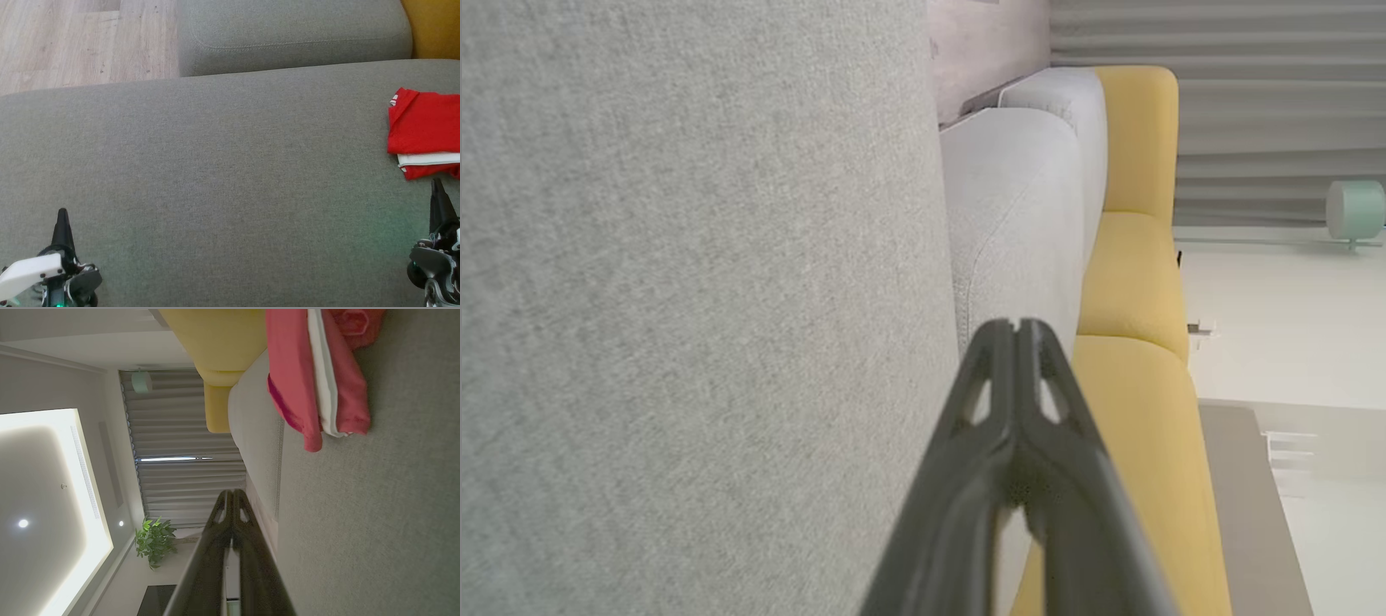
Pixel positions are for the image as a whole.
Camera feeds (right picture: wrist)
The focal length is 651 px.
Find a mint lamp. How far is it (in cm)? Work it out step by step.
Location: (1355, 209)
Endpoints: (1355, 179), (1355, 248)
Size in pixels = 248 - 179 = 69 px
True size: about 32.0 cm
Depth = focal length * true size / size in pixels = 651 * 32.0 / 69 = 301.9 cm
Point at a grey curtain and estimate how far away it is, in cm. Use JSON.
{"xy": [1249, 47], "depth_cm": 332.4}
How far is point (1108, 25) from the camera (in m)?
3.409
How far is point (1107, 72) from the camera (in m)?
2.727
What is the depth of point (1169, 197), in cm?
280.2
